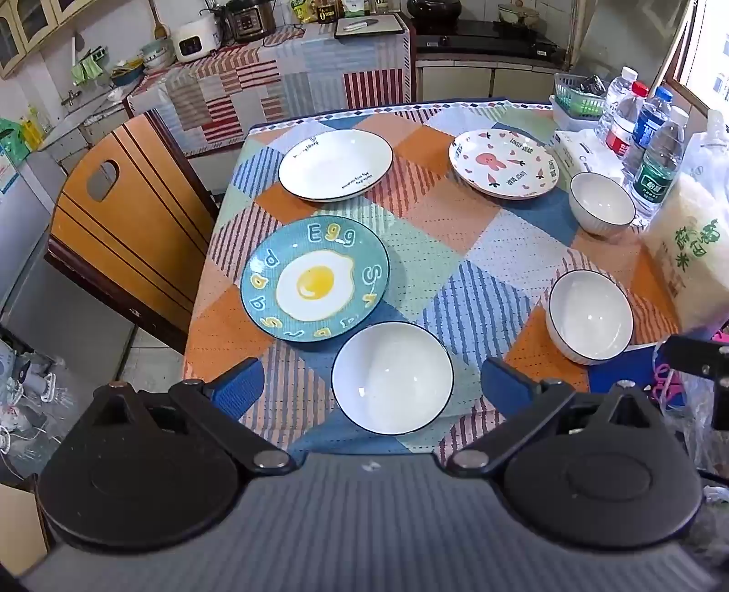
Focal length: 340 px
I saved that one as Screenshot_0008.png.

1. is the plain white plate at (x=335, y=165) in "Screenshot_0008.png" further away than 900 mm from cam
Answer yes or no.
No.
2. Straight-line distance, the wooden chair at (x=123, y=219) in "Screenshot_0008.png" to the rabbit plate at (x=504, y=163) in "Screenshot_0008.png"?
725 mm.
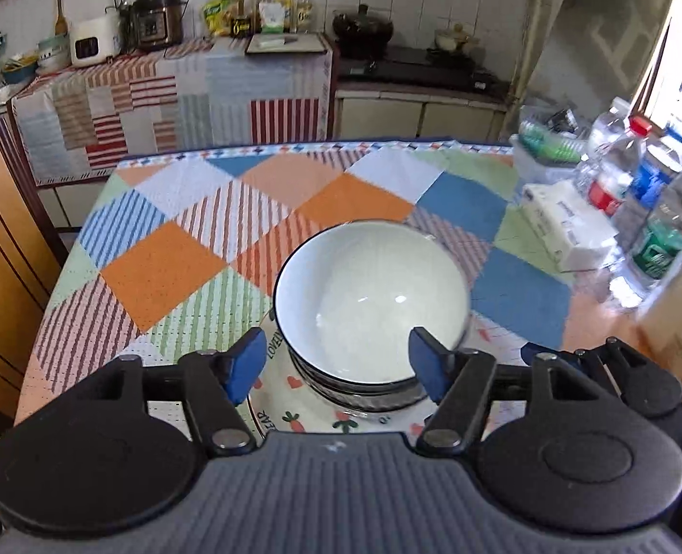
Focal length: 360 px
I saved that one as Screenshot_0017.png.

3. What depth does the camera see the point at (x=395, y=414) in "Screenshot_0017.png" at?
267 mm.
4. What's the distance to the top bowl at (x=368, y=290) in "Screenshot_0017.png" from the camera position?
241 mm.
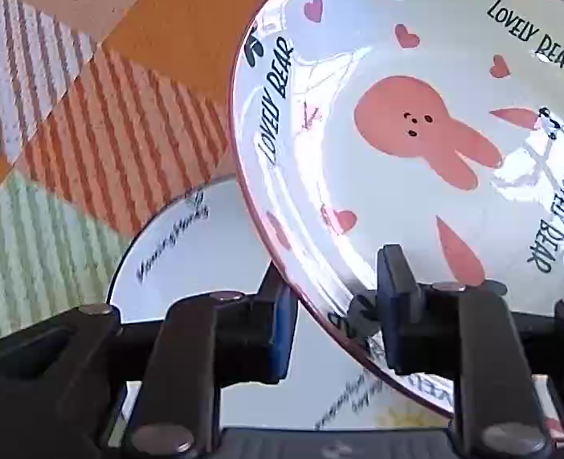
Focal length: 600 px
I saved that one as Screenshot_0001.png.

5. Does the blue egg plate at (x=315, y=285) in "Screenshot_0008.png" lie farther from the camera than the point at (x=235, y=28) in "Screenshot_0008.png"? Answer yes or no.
No.
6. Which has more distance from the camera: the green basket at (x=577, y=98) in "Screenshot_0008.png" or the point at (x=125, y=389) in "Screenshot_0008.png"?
The green basket at (x=577, y=98) in "Screenshot_0008.png".
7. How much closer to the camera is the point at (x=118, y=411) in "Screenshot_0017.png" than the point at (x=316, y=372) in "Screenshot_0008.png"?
328 mm.
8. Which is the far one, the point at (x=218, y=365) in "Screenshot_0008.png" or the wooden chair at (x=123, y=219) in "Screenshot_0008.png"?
The wooden chair at (x=123, y=219) in "Screenshot_0008.png".
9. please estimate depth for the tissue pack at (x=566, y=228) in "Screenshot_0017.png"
401 mm.
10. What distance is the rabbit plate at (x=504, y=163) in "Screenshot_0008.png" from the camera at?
557 mm.
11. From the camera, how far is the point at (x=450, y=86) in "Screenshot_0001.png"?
211 mm.
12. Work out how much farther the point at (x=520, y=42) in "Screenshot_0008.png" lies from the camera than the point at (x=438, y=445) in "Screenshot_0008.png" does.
821 mm.
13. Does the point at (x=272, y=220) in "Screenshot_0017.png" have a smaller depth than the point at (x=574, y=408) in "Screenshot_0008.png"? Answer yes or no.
No.
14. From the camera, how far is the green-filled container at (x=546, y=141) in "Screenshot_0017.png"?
476 mm.
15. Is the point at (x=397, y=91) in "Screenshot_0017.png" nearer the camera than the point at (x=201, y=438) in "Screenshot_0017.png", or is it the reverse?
The point at (x=201, y=438) in "Screenshot_0017.png".
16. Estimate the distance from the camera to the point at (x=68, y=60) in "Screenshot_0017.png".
1001 mm.
